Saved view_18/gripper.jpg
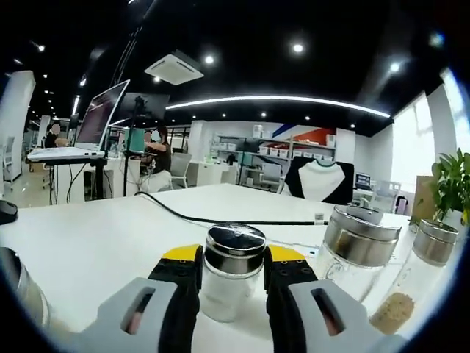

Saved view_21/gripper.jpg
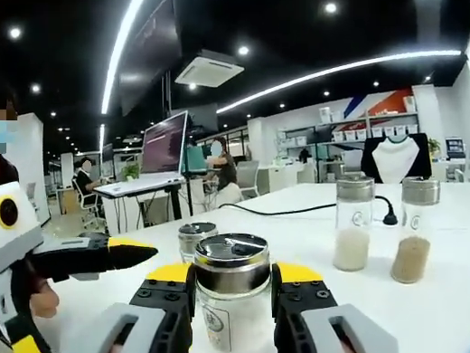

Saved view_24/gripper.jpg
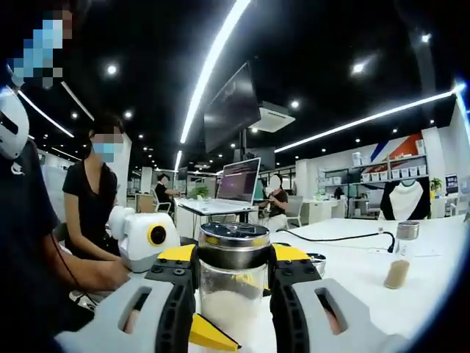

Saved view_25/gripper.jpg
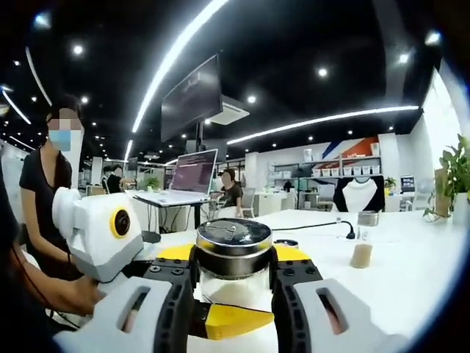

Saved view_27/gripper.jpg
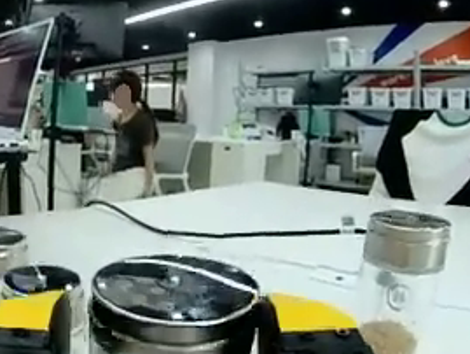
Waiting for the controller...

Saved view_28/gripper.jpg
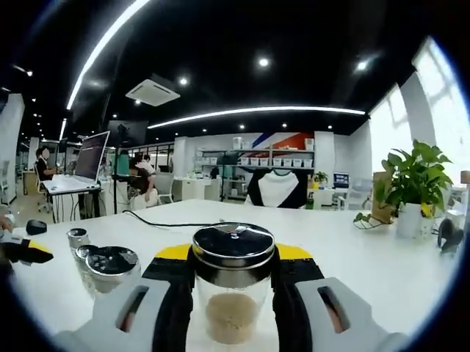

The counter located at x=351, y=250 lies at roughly 31 cm from the camera.
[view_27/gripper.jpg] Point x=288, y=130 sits 566 cm from the camera.
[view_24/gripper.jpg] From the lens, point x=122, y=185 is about 412 cm away.
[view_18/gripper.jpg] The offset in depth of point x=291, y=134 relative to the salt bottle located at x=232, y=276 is 481 cm.
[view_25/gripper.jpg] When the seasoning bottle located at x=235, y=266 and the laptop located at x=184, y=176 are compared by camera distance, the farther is the laptop.
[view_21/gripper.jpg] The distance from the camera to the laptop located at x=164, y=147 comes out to 71 cm.
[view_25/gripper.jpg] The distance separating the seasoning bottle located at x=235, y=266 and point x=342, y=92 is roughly 394 cm.
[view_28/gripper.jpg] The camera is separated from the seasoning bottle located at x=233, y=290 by 8 cm.
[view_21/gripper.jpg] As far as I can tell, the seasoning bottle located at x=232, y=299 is 9 cm from the camera.
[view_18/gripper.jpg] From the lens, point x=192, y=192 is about 59 cm away.
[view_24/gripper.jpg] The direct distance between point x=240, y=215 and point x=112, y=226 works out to 78 cm.
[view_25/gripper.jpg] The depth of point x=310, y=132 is 492 cm.
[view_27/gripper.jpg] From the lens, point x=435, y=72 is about 435 cm away.
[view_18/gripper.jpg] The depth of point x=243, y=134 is 549 cm.
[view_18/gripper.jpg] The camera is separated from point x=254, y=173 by 509 cm.
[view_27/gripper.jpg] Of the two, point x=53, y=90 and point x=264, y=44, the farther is point x=264, y=44.
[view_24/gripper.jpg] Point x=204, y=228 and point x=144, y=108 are 421 cm apart.
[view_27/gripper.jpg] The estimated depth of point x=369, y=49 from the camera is 508 cm.
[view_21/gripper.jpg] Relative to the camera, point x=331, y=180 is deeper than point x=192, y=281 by 447 cm.
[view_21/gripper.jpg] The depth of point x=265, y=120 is 592 cm.
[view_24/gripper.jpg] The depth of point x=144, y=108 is 319 cm.
